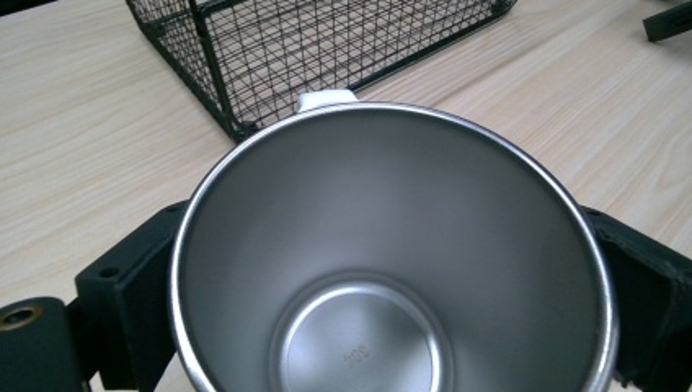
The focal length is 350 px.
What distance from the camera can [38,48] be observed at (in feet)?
1.09

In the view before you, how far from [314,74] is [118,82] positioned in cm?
16.9

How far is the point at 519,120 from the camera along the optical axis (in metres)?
0.27

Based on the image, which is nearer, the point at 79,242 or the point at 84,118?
the point at 79,242

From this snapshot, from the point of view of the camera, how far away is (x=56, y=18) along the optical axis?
365 mm

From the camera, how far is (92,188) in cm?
23.5

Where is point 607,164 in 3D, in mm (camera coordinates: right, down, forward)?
(186, -22, 247)

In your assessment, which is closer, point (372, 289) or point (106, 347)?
point (106, 347)

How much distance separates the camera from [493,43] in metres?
0.34

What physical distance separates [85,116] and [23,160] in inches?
2.05

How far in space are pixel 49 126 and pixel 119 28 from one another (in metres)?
0.14

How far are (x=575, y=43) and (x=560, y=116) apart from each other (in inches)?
4.62

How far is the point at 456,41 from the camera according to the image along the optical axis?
1.103 feet

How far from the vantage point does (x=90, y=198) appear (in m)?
0.23

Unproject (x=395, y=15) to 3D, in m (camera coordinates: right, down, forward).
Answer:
(0.053, -0.184, 0.361)

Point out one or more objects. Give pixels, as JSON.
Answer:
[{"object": "cup", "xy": [392, 270]}]

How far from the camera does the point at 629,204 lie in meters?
0.23

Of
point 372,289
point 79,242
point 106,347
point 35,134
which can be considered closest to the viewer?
point 106,347
